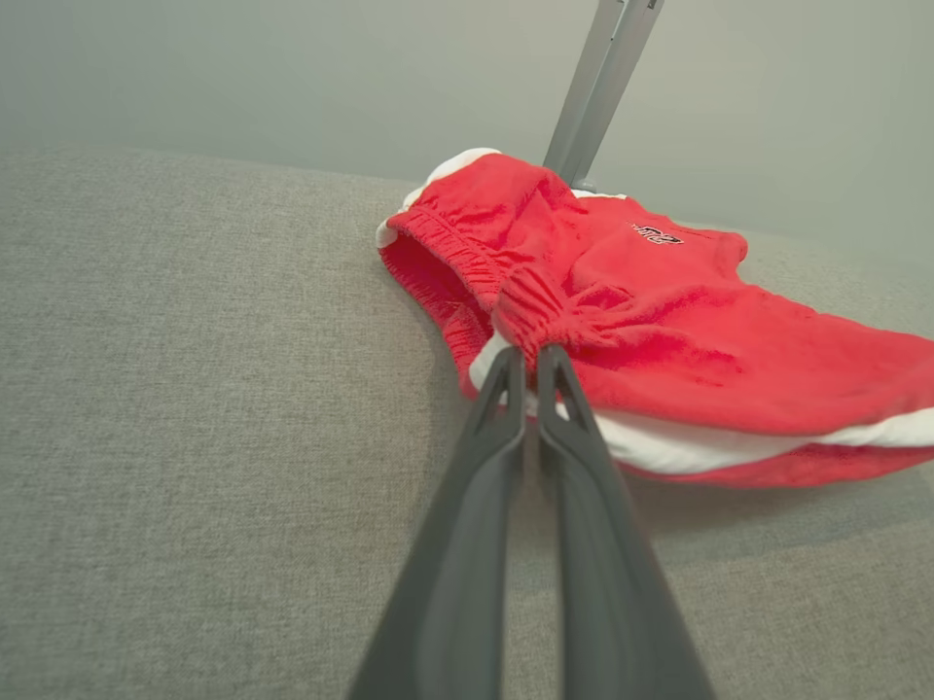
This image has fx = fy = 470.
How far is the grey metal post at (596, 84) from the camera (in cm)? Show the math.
Real size ≈ 6.9 cm
Opposite edges: (573, 75), (622, 95)
Apparent size = sqrt((622 - 573)^2 + (95 - 75)^2) = 53 px
Distance = focal length * real size / apparent size = 470 * 6.9 / 53 = 61.2 cm
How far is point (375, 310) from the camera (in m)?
0.240
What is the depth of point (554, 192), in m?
0.316
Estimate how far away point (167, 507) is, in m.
0.158
